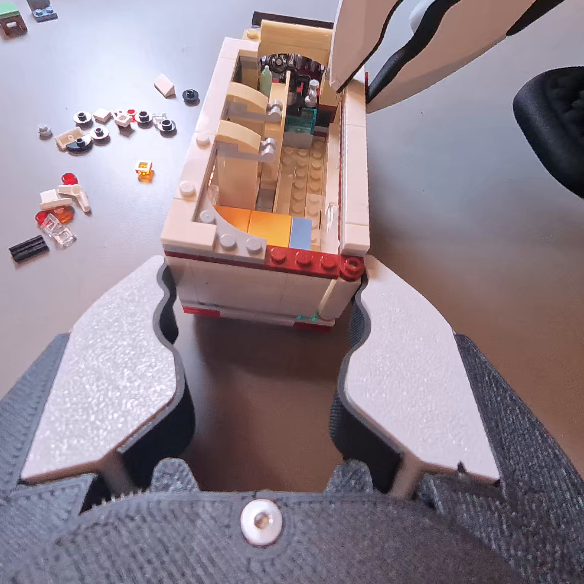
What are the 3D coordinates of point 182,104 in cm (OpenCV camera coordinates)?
(-7.6, -12.8, 22.9)

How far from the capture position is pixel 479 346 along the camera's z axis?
17.8 cm

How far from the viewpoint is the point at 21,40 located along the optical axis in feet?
0.779

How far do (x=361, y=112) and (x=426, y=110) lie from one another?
14.5cm

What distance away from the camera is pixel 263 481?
137 mm

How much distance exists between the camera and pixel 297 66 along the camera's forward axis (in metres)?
0.159

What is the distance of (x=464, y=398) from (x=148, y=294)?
85 millimetres

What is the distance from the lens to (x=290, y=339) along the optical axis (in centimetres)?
16.5

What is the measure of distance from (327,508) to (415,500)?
23 mm

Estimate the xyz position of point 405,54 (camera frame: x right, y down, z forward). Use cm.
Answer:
(4.4, -9.5, 14.2)

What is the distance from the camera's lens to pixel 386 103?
156mm

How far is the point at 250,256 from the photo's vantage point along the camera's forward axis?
0.108 metres

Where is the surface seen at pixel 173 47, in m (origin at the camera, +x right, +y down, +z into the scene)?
(-0.093, -0.188, 0.256)

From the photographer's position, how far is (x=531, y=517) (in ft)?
0.193

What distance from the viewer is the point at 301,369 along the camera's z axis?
0.524ft
